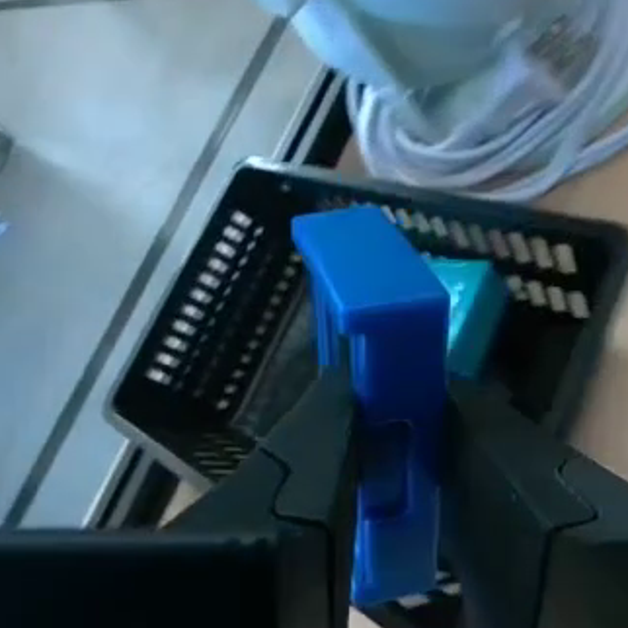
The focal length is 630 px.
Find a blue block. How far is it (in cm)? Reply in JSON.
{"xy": [373, 363], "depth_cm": 8.8}
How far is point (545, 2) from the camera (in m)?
0.22
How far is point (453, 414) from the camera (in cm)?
8.8
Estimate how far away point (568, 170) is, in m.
0.23
